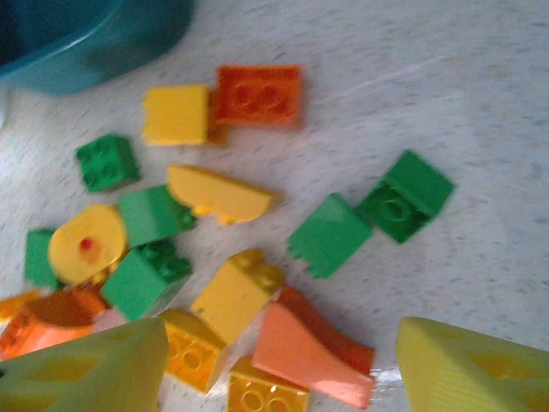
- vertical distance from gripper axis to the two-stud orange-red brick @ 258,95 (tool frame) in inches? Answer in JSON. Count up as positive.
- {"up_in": 1.8}
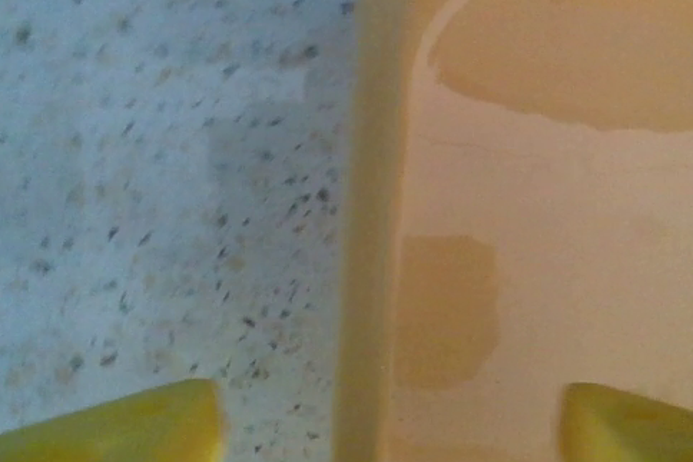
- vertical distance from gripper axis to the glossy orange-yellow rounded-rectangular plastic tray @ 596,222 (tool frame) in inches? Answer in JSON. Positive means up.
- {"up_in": 0.3}
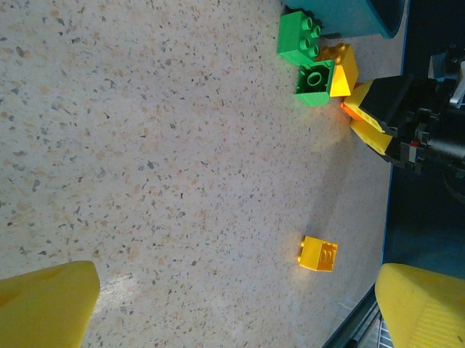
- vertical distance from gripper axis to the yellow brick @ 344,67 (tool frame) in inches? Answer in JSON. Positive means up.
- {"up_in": 1.7}
